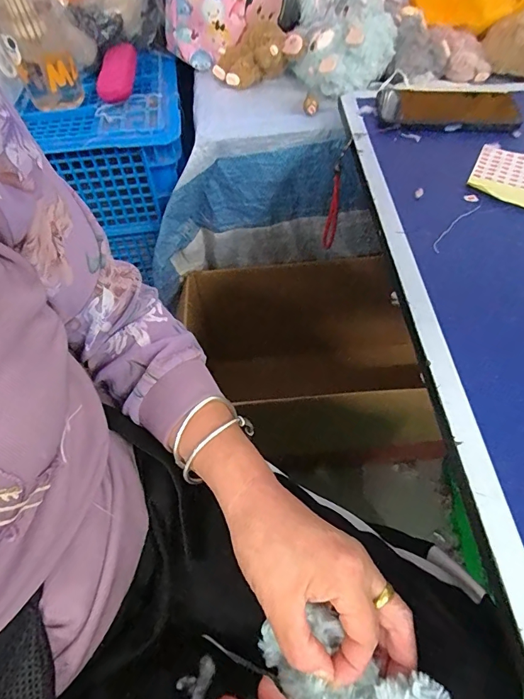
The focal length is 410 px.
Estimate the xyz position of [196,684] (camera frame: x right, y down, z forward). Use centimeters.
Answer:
(-5.1, 26.1, 31.9)

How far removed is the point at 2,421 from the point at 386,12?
70.3cm

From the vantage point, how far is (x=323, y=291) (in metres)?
0.824

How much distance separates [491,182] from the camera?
0.445m

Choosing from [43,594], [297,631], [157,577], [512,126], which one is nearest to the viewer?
[297,631]

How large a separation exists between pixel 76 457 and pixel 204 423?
9.3cm

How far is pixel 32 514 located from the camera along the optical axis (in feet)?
0.847

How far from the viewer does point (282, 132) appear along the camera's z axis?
0.567m

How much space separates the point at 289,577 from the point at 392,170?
420mm

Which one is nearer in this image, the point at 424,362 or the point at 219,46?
the point at 424,362

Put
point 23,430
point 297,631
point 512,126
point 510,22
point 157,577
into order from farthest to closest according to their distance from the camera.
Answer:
point 510,22
point 512,126
point 157,577
point 297,631
point 23,430

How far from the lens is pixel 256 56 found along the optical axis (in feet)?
1.989

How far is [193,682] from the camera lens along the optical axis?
318 millimetres

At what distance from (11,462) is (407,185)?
0.433 meters

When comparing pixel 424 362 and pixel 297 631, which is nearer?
pixel 297 631

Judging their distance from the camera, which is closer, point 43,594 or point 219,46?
point 43,594

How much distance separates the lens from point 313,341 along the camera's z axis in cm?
88.6

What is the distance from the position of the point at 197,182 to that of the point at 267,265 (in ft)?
0.619

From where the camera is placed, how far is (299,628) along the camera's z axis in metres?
0.248

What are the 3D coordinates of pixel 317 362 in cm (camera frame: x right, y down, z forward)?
(12.1, 2.7, 90.0)

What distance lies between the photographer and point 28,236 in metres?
0.232

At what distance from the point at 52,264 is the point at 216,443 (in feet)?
0.541

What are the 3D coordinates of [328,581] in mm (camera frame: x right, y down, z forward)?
(40, 140, 248)
